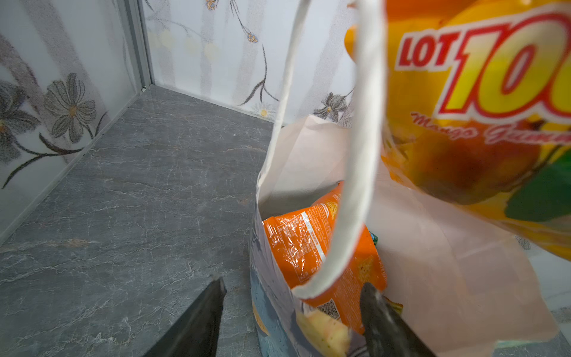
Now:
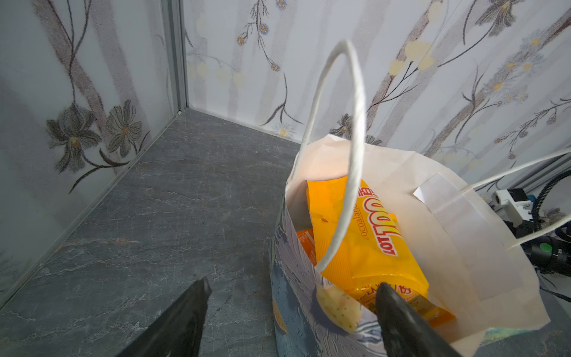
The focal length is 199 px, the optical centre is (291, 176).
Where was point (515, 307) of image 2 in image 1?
[506, 304]
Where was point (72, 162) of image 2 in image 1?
[1, 151]
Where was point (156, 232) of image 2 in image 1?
[118, 229]
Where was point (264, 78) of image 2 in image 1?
[240, 51]
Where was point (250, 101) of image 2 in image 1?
[226, 77]
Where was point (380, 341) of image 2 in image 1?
moved
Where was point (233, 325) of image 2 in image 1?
hidden
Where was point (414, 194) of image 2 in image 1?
moved
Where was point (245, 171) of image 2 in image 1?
[222, 156]
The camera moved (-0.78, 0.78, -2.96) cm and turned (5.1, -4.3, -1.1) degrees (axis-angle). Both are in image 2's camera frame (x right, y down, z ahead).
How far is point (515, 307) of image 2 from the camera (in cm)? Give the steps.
Same point in image 1: (506, 304)
Lens distortion: small, but non-square pixels can throw off triangulation
Depth ≈ 15.6 cm
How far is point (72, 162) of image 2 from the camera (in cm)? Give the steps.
Same point in image 1: (1, 151)
Lens distortion: small
With the camera's turn undone = (1, 151) rotated by (-5.1, 4.3, 1.1) degrees = (45, 166)
Parallax in x = 45 - 72 = -27 px
Pixels from centre = 45 - 291 = -246 px
Depth = (focal length × move right - pixels from centre × move ahead) / parallax = (199 × (-0.78) - (-246) × (-2.96)) / (-27) = (-155.22 - 728.16) / (-27) = -883.38 / (-27) = 32.7 cm
